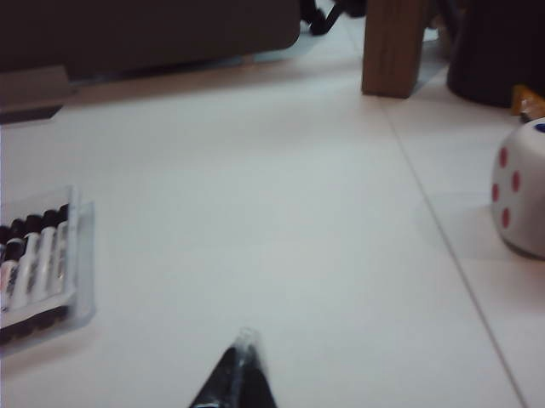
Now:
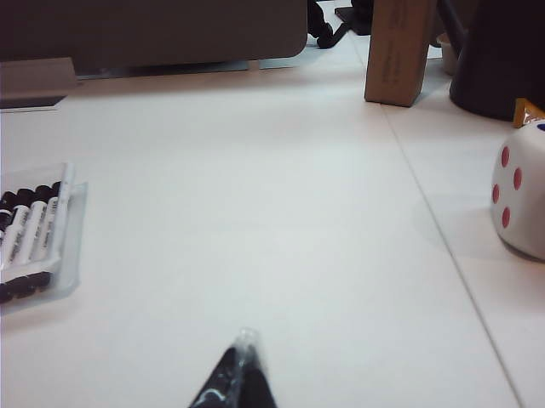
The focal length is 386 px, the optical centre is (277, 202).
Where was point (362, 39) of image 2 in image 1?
[356, 23]
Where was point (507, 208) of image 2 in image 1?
[507, 209]
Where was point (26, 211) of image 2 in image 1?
[37, 238]
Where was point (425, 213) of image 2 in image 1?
[427, 215]
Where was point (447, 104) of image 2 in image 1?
[444, 93]
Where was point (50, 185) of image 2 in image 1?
[58, 209]
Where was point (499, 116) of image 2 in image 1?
[497, 104]
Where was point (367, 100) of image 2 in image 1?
[364, 93]
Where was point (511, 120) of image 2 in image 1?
[509, 106]
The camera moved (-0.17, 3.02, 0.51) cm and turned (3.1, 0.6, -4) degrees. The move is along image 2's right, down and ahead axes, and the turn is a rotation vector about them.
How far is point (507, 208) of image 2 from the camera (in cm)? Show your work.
In image 1: (507, 209)
Lens distortion: small
Corrected for the turn = (507, 209) rotated by (-3.1, -0.6, 4) degrees = (501, 246)
Parallax in y = 246 - 208 = 38 px
Pixels from centre = 246 - 202 = 44 px
Depth = (focal length · move down - pixels from centre · move ahead) / parallax = (386 · 3.02 - 44 · 0.51) / 38 = (1165.72 - 22.44) / 38 = 1143.28 / 38 = 30.1 cm
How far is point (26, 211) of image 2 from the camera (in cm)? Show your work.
In image 1: (37, 238)
Lens distortion: small
Corrected for the turn = (37, 238) rotated by (-3.1, -0.6, 4) degrees = (27, 242)
Parallax in y = 242 - 211 = 31 px
Pixels from centre = 242 - 202 = 40 px
Depth = (focal length · move down - pixels from centre · move ahead) / parallax = (386 · 3.02 - 40 · 0.51) / 31 = (1165.72 - 20.4) / 31 = 1145.32 / 31 = 36.9 cm
